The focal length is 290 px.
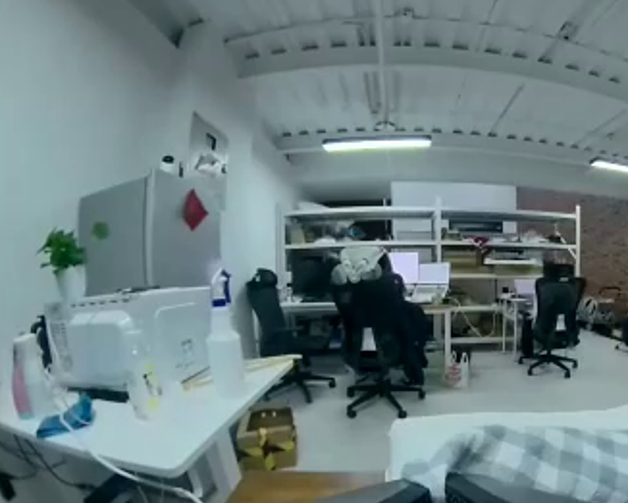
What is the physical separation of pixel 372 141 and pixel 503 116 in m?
1.51

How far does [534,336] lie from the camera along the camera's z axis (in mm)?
2052

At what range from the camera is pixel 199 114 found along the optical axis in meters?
2.06

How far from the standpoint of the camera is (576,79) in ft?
5.63

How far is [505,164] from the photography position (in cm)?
349.6

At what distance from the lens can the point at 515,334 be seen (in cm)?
253.7

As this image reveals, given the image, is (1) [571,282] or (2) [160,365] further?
(1) [571,282]

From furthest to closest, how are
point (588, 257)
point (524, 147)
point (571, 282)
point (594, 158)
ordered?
point (588, 257)
point (524, 147)
point (594, 158)
point (571, 282)

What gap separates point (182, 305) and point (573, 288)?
9.270ft

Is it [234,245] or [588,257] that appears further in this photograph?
[588,257]

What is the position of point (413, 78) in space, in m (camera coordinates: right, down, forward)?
(0.788, -1.661, 2.537)

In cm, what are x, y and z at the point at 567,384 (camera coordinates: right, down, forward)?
(213.9, 109.7, 166.1)

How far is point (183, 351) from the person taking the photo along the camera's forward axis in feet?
2.57

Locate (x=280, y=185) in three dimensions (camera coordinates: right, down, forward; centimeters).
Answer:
(-44.2, -83.3, 395.6)

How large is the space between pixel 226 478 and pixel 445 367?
6.873ft

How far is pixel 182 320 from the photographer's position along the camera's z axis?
2.634 feet

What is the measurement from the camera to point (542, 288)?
2.02 metres

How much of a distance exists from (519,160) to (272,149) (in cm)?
327.1

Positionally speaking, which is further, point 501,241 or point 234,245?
point 501,241

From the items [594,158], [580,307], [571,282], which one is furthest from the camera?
[580,307]

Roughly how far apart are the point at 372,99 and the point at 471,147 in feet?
4.57

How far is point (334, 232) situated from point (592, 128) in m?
3.67

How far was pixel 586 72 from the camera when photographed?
1.68 m
